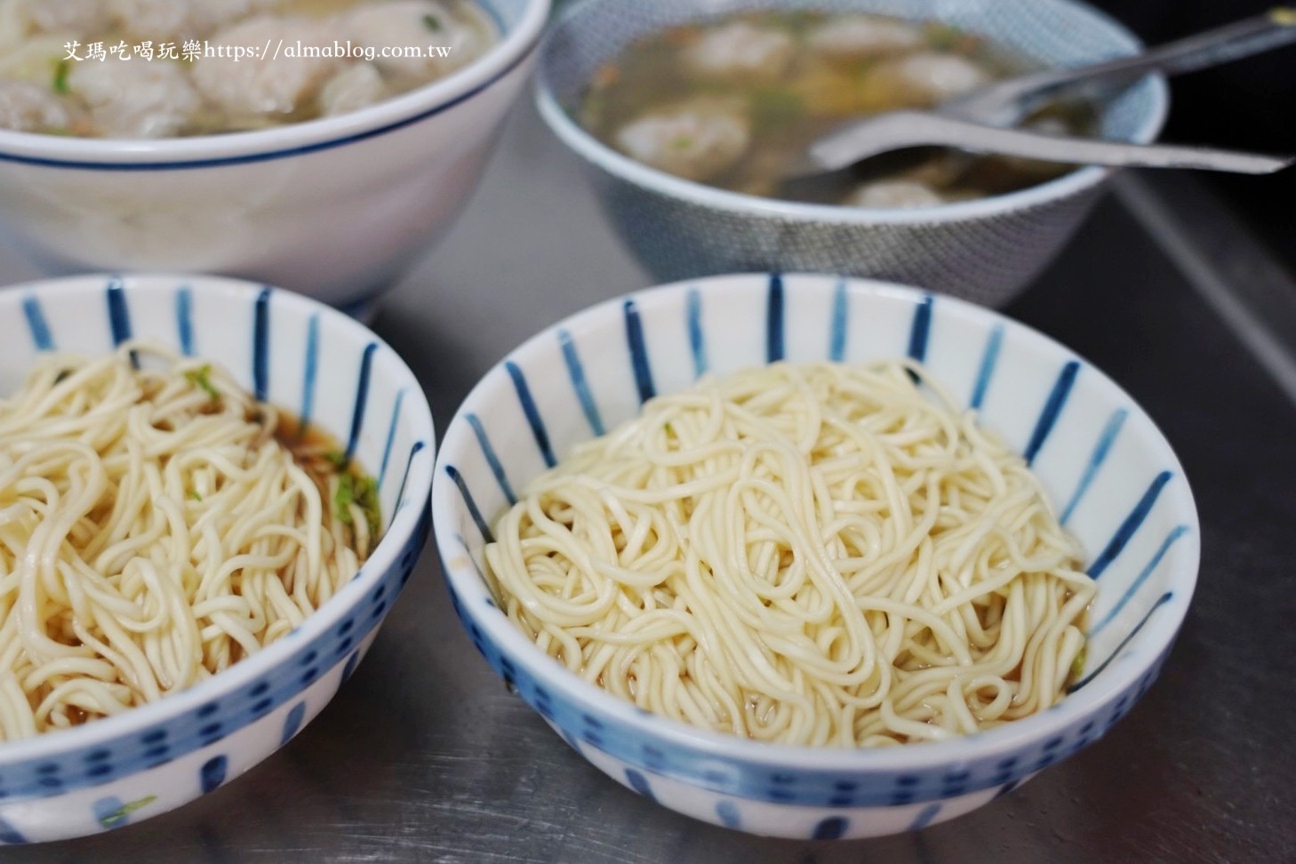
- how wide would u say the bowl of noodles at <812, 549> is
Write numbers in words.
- One hundred fifty-three millimetres.
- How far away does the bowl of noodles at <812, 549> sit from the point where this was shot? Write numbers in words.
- Two hundred ninety-three millimetres.
